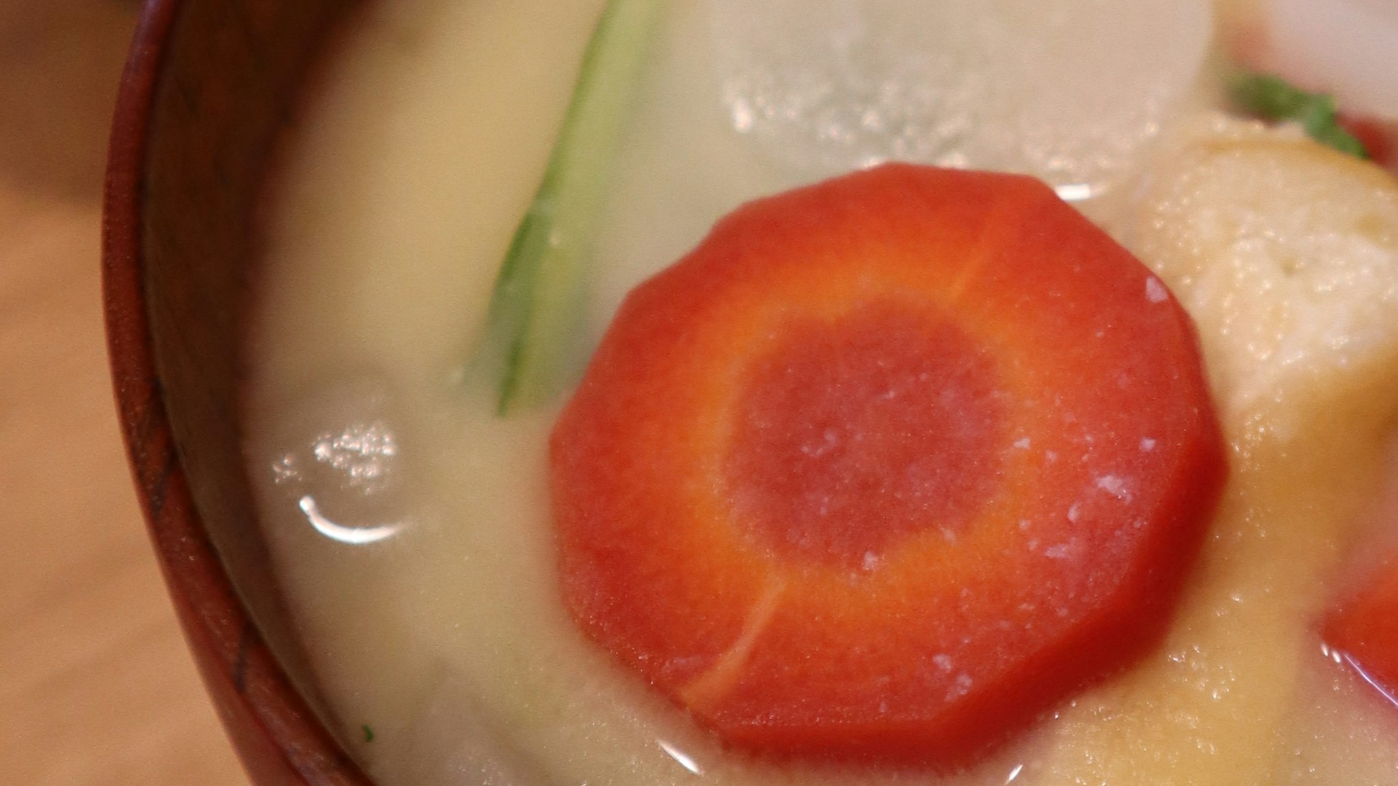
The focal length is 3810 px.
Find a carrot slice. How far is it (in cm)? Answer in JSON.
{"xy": [890, 468], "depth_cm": 19.5}
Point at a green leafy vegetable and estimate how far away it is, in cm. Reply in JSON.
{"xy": [604, 100], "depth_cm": 22.3}
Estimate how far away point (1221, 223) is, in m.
0.206
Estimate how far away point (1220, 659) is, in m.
0.194
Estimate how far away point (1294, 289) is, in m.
0.203
